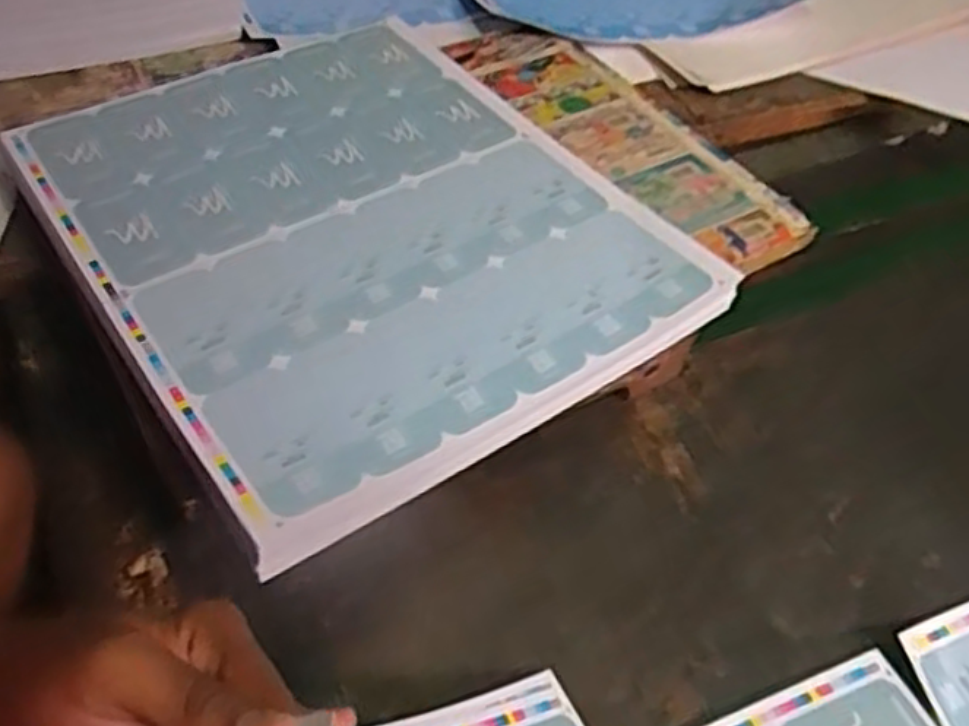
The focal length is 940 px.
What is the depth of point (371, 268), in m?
0.644
